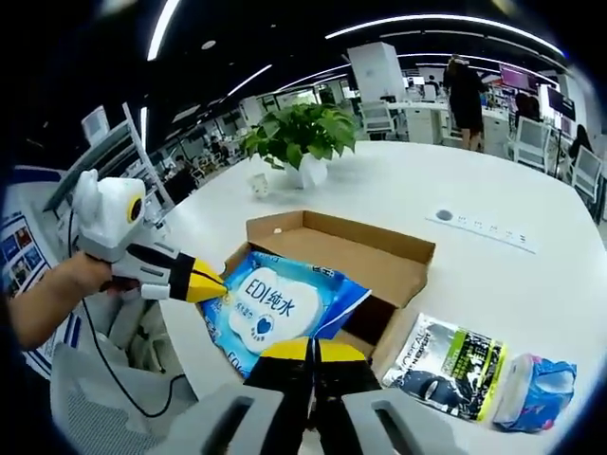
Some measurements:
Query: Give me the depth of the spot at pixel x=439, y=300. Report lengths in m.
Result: 0.26
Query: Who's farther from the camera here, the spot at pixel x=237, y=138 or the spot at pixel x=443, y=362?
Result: spot at pixel x=237, y=138
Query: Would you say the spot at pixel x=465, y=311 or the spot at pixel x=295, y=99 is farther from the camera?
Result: spot at pixel x=295, y=99
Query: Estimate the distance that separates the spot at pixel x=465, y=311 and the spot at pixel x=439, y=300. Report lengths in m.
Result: 0.05
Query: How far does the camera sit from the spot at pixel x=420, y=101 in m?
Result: 3.54
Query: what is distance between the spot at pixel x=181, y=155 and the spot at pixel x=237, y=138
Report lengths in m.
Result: 1.86
